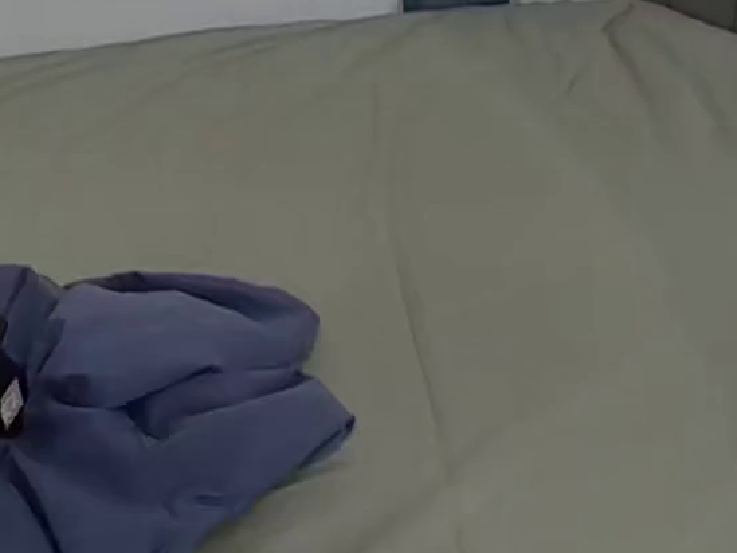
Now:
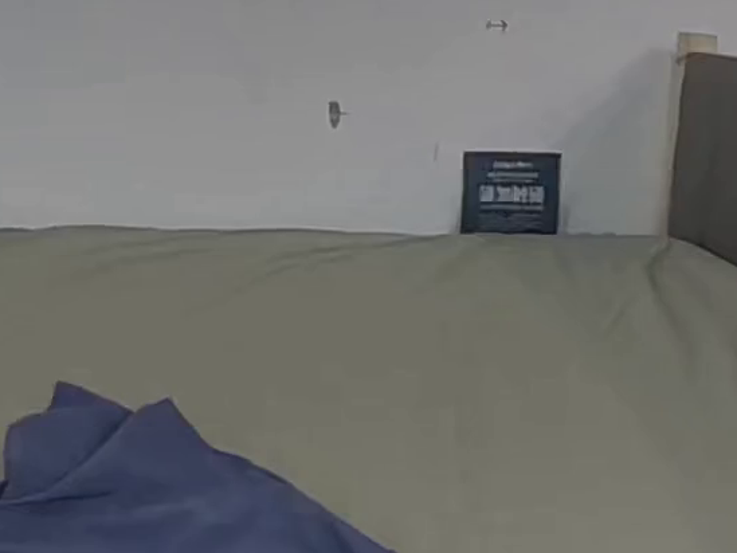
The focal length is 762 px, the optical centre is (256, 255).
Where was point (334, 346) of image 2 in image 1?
[254, 140]
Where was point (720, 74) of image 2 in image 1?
out of view
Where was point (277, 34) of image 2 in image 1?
out of view
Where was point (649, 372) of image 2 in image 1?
[612, 137]
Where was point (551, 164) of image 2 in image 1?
out of view
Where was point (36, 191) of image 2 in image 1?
out of view
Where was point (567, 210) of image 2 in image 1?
out of view
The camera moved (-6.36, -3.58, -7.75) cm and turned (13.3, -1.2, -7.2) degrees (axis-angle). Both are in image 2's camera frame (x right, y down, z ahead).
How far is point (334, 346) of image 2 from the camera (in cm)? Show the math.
In image 1: (254, 140)
Lens distortion: small
With the camera's turn undone = (254, 140) rotated by (-13.3, 1.2, 7.2) degrees = (273, 319)
Shift in x = 273 - 334 = -61 px
Pixels from centre = 273 - 256 = 17 px
Depth = (focal length * move right - pixels from centre * move ahead) / shift = (762 * (-6.36) - 17 * (-7.75)) / (-61) = (-4846.32 - (-131.75)) / (-61) = -4714.57 / (-61) = 77.3 cm
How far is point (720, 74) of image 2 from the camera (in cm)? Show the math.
In image 1: out of view, so can't triangulate
Depth by eye ≈ 99.8 cm
